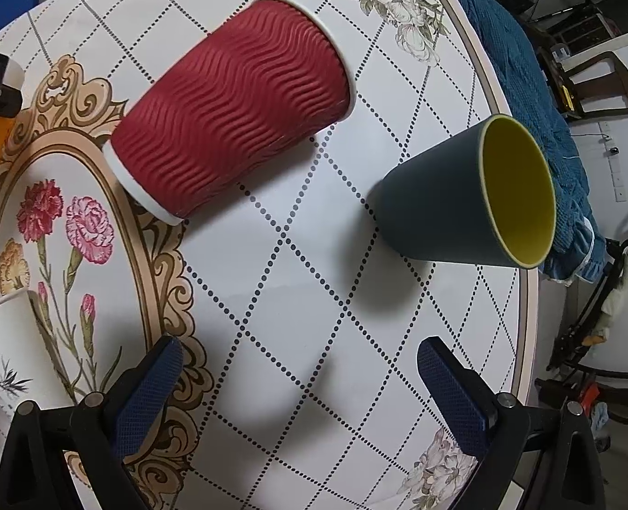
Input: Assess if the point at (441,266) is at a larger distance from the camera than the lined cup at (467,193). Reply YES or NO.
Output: YES
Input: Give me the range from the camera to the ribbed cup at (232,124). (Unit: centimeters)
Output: 10.6
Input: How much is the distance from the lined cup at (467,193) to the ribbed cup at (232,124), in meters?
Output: 0.100
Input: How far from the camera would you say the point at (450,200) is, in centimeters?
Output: 11.3
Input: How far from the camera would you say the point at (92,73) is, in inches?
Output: 5.3
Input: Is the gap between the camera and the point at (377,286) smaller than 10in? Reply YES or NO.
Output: YES
